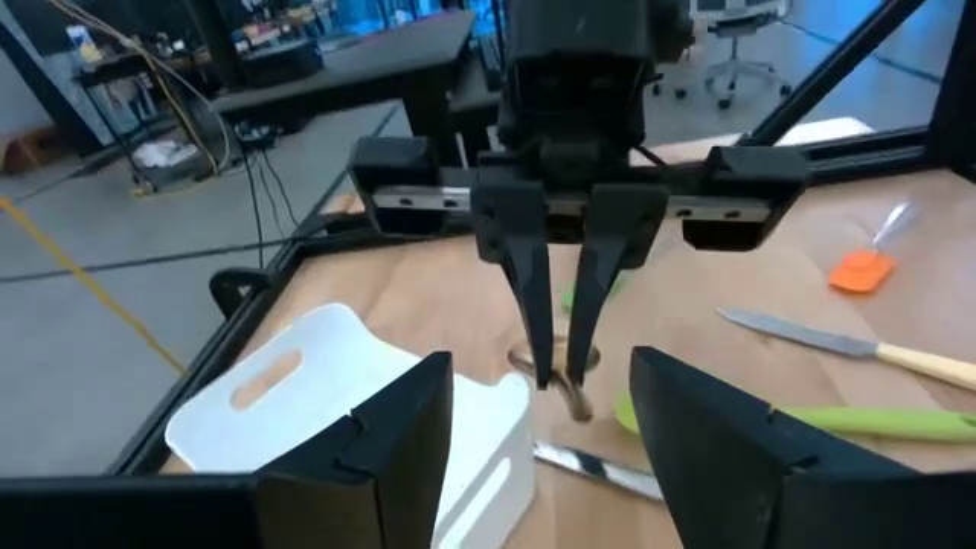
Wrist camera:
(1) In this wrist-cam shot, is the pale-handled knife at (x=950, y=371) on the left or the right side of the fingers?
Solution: right
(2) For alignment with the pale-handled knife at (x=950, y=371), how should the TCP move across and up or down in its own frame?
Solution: right by 27.2 centimetres, down by 10.1 centimetres
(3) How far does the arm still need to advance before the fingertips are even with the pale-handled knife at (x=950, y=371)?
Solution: 16.9 centimetres
